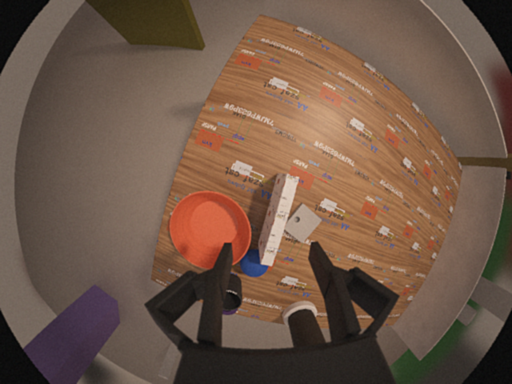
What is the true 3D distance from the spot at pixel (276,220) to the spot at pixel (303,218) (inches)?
4.0 inches

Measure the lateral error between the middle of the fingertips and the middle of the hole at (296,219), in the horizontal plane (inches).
3.1 inches

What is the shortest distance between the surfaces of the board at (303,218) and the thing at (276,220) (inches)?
0.7 inches

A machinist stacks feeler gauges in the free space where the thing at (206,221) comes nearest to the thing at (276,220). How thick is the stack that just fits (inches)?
0.8 inches

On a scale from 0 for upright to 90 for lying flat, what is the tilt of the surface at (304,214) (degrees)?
89 degrees

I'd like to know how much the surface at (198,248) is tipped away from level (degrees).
57 degrees

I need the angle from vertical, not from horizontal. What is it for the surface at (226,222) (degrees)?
90 degrees

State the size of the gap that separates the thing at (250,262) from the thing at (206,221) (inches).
0.3 inches

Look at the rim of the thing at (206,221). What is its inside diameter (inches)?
5.6 inches

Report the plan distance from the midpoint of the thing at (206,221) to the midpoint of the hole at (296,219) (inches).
6.4 inches

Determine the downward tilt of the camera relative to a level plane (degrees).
83 degrees

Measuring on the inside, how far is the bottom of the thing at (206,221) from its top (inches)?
1.9 inches

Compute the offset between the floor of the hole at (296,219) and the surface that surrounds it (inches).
0.3 inches

